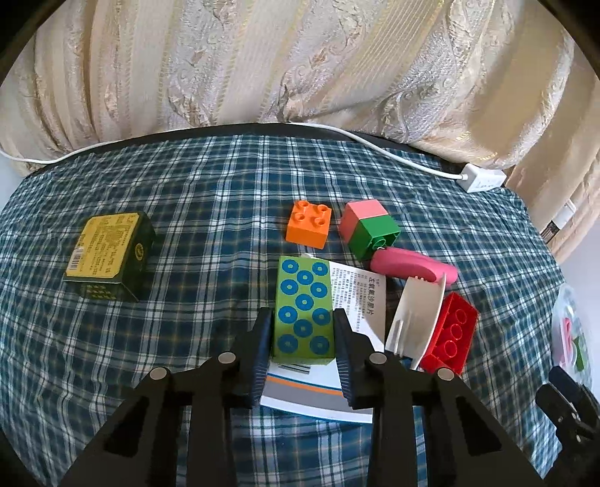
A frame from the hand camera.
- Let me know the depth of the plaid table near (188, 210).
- The distance between the lens and the plaid table near (188, 210) is 7.7 inches.
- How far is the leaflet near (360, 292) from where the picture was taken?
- The distance from the camera to the leaflet near (360, 292) comes out to 5.7 inches.
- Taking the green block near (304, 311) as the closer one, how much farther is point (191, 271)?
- In this image, point (191, 271) is behind the green block near (304, 311) by roughly 1.8 inches.
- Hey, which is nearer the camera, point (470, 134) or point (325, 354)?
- Between point (325, 354) and point (470, 134), the nearer to the camera turns out to be point (325, 354).
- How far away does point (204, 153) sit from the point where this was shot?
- The camera sees point (204, 153) at a depth of 10.2 inches.
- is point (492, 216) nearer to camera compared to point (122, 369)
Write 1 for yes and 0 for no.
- 0
